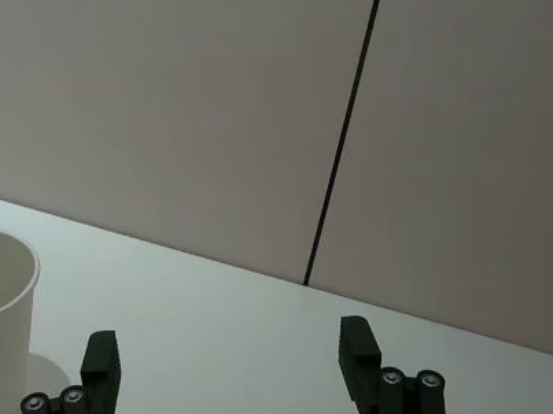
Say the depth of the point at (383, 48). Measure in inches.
18.8
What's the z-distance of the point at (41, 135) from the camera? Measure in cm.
56.9
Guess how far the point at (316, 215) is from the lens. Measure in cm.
56.4
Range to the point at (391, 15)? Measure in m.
0.465
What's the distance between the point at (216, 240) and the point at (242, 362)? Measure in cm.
15.3
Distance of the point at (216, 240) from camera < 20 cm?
No
